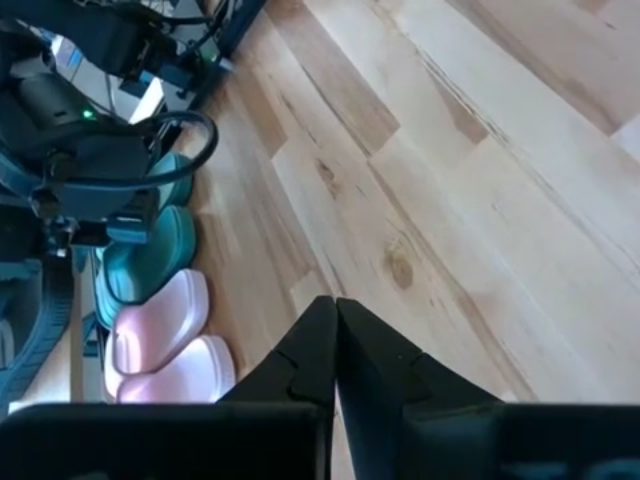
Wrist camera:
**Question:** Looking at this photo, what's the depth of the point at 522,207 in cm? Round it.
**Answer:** roughly 29cm

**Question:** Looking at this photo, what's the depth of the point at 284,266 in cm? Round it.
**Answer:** roughly 43cm

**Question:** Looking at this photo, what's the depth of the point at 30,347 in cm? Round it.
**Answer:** roughly 42cm

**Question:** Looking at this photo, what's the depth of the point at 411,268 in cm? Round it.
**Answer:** roughly 33cm

